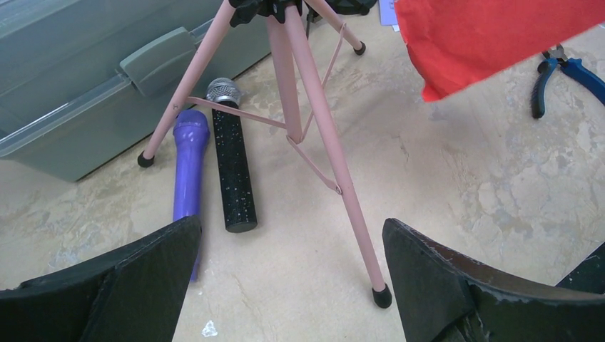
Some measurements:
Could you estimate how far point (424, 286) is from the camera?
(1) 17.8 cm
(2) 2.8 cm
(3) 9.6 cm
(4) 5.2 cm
3
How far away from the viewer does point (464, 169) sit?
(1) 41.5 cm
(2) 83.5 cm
1
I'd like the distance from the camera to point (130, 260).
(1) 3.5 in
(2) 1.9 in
1
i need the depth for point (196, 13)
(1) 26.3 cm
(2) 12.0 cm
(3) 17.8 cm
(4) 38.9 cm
4
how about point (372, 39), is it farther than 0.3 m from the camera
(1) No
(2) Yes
2
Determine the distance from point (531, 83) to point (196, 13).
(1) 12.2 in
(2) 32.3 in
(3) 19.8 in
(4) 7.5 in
3
